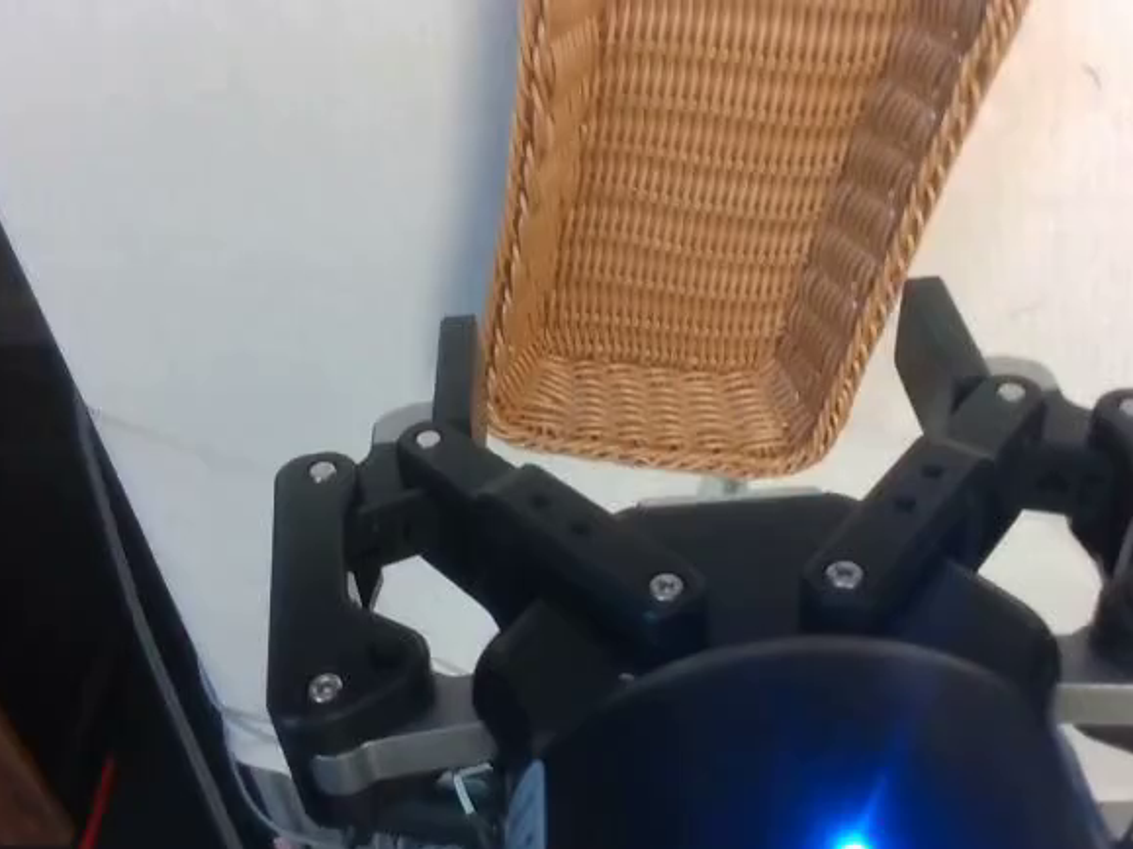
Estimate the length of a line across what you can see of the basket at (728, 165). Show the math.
True span ≈ 18.5 cm
Edge pixels: (507, 196), (917, 242)
Span in pixels = √((917 - 507)² + (242 - 196)²) = 413 px
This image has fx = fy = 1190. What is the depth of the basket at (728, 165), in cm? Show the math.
Distance = focal length × true span / span in pixels = 1190 × 18.5 / 413 = 53.3 cm
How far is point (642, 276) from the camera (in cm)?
61.3
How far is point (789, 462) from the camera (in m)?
0.635
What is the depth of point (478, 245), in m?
0.617
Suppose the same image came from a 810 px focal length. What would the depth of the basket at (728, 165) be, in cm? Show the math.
Distance = focal length × true span / span in pixels = 810 × 18.5 / 413 = 36.3 cm
